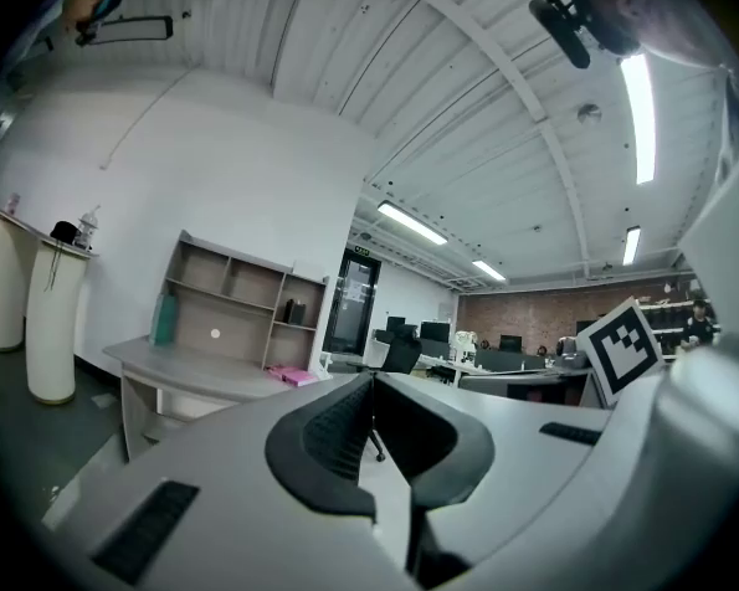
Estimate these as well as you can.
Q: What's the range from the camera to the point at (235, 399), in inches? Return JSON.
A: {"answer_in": 23.5}
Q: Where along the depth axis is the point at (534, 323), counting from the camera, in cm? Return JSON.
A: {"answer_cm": 381.5}
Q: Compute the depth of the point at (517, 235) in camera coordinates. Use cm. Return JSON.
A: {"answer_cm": 260.9}
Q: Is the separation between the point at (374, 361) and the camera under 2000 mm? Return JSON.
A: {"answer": false}
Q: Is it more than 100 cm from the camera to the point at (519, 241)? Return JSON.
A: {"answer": true}
